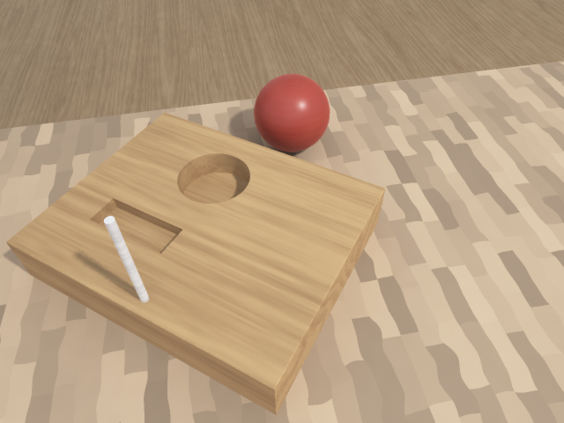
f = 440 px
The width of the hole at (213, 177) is 2 in.
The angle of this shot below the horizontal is 48°.
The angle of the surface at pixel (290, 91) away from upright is 67°.
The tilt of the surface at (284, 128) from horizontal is 77°.
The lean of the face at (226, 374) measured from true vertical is 0°.
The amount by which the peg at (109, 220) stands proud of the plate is 2 in.
